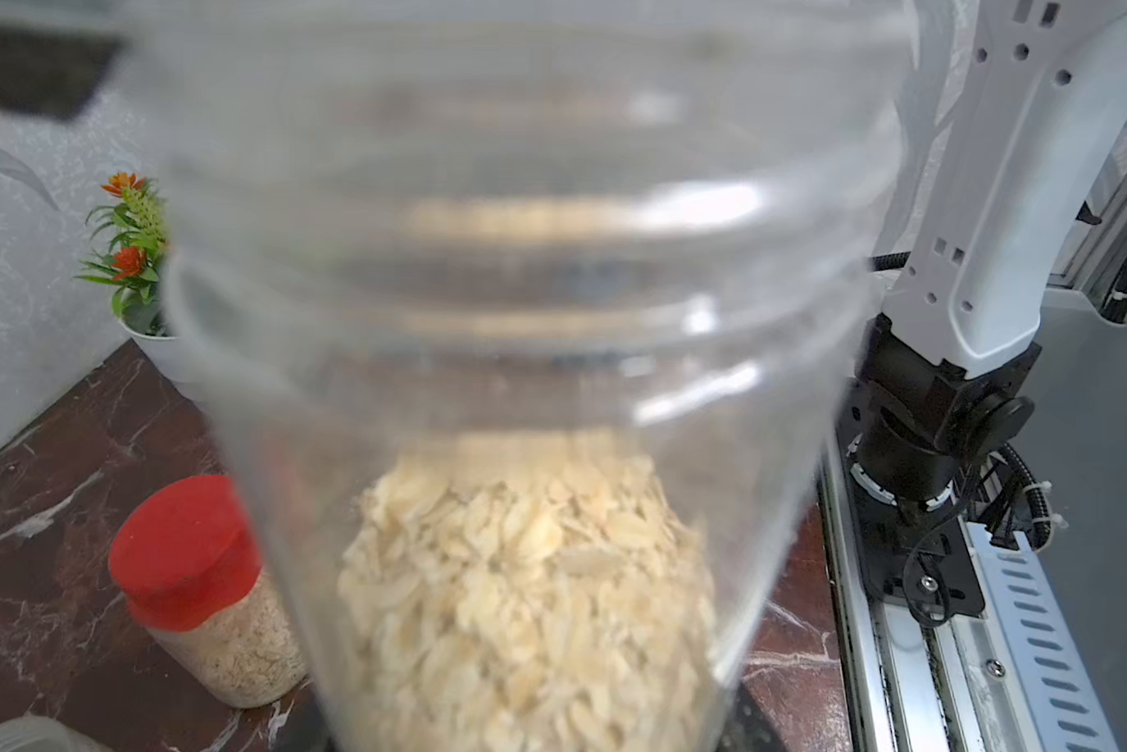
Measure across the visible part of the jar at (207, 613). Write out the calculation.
True size ~ 13.3 cm
Edge pixels: (156, 493), (247, 707)
Size in the image = sqrt((247 - 156)**2 + (707 - 493)**2) = 233 px
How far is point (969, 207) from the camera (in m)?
0.277
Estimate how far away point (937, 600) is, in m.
0.363
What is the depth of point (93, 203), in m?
0.595
